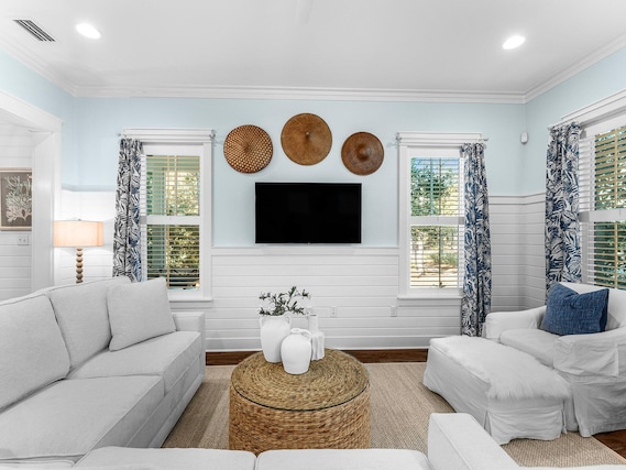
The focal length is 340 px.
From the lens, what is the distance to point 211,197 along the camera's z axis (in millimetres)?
3565

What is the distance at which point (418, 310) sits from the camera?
370 cm

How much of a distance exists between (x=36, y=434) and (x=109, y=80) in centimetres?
321

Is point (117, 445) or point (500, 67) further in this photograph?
point (500, 67)

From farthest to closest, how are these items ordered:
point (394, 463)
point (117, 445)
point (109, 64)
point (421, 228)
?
point (421, 228), point (109, 64), point (117, 445), point (394, 463)

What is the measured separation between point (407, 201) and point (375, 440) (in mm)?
2358

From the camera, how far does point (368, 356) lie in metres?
3.50

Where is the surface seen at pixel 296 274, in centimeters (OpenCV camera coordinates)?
(-17, 41, 360)

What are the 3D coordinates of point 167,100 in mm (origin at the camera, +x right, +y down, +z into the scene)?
(-1507, -1392, 3550)

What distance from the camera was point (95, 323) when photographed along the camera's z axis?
2.24 metres

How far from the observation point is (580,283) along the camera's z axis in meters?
3.03

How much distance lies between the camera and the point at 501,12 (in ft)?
7.85

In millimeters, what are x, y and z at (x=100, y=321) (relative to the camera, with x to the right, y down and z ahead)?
(-1420, 580, 2282)

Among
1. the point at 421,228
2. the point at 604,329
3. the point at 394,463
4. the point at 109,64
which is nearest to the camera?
the point at 394,463

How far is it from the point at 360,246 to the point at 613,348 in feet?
6.94

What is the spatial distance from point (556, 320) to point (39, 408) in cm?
321

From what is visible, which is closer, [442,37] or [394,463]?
[394,463]

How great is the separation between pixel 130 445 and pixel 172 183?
264 centimetres

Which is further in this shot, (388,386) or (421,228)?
(421,228)

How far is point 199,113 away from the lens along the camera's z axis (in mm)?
3571

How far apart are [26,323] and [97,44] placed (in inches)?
88.2

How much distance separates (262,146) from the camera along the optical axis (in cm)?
355

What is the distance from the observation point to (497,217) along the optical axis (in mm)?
3790
